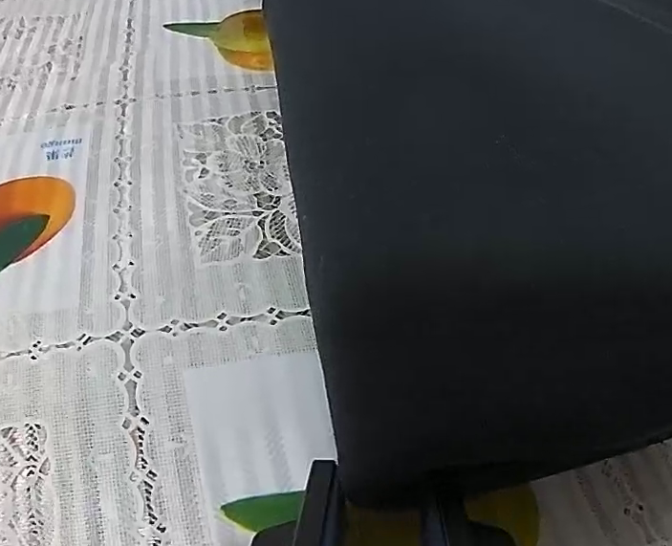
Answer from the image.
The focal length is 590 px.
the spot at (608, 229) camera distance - 0.14 meters
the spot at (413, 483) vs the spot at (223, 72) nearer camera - the spot at (413, 483)
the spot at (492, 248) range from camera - 0.13 meters
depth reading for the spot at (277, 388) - 0.15 meters
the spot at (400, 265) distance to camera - 0.13 meters
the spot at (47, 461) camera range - 0.13 meters
